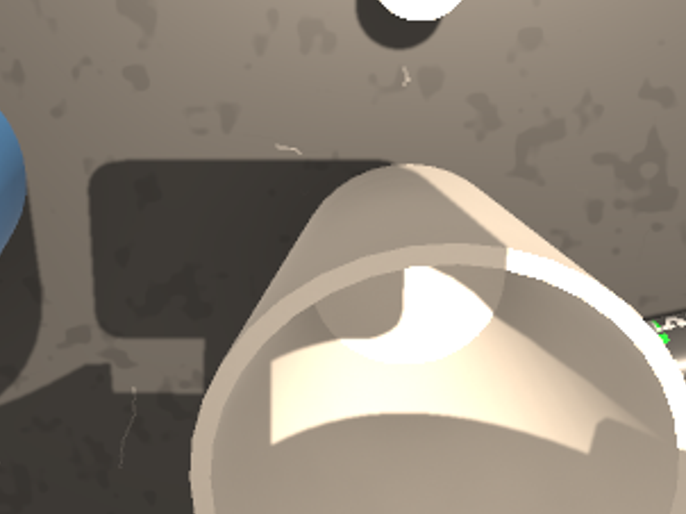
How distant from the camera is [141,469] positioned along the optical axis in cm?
22.8

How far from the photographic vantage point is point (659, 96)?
0.638 feet

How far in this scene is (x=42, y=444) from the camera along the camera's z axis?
0.226 metres

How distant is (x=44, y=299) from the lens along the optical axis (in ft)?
0.696

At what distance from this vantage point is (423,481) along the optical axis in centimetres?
17.8

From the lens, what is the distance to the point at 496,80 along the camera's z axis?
0.635 ft

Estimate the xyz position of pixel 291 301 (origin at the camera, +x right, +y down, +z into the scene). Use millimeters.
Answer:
(-7, 6, 119)

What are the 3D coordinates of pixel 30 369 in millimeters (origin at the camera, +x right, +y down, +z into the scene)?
(-77, 28, 219)

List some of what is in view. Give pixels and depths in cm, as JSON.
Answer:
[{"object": "cup", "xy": [441, 437], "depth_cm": 18.8}]

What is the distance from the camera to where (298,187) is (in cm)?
20.2

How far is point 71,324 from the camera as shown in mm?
214
